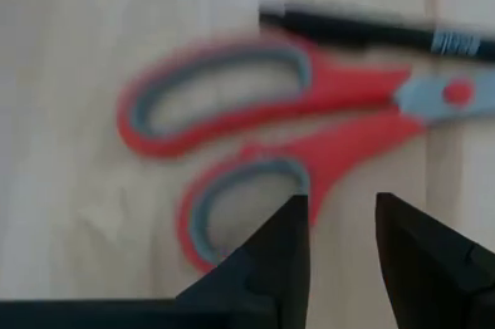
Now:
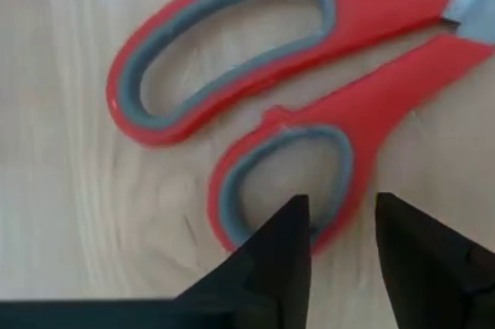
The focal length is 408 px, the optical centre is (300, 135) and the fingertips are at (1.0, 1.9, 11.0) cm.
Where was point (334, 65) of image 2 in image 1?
[298, 121]
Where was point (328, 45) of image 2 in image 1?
[303, 101]
